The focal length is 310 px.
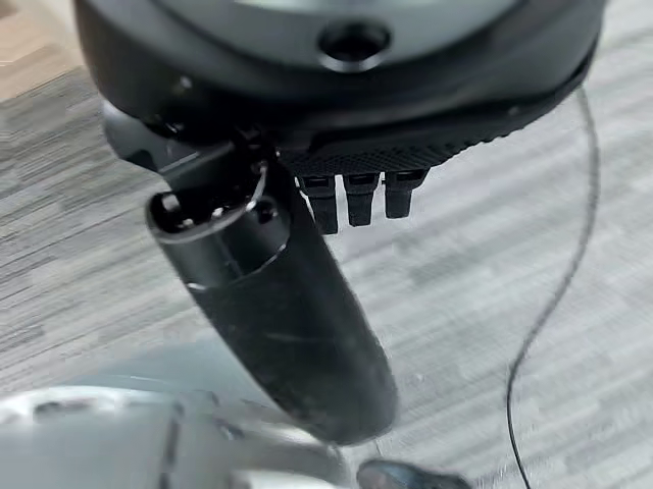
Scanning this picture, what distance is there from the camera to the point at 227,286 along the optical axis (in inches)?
2.70

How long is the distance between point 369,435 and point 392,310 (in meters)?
0.44

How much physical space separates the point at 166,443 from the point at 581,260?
2.111ft

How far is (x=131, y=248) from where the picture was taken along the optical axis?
1.846 ft

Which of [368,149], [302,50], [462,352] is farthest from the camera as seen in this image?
[462,352]

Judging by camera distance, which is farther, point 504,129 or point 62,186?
point 62,186

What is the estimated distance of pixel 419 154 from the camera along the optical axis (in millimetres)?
69

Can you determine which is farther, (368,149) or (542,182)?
(542,182)

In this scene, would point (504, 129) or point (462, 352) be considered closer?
point (504, 129)

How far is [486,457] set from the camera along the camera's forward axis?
0.52m

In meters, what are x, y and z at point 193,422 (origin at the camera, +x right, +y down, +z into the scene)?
(-0.082, 0.103, 0.188)

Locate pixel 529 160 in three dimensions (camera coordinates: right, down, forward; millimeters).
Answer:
(362, -169, 546)

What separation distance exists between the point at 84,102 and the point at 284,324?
768 millimetres

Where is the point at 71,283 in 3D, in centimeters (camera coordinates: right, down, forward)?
(-47.0, 5.3, 56.4)

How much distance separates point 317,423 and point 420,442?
0.52 metres

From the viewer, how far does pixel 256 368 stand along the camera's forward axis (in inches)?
3.39

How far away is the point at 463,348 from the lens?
526mm

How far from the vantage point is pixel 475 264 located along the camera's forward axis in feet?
1.76

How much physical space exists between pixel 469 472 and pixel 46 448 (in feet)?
1.94

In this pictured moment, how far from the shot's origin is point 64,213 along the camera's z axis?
57.6 centimetres

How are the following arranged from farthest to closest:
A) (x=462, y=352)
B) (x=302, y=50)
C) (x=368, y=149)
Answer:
1. (x=462, y=352)
2. (x=368, y=149)
3. (x=302, y=50)

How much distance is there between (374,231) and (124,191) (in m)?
0.47

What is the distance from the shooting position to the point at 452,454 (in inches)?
20.44
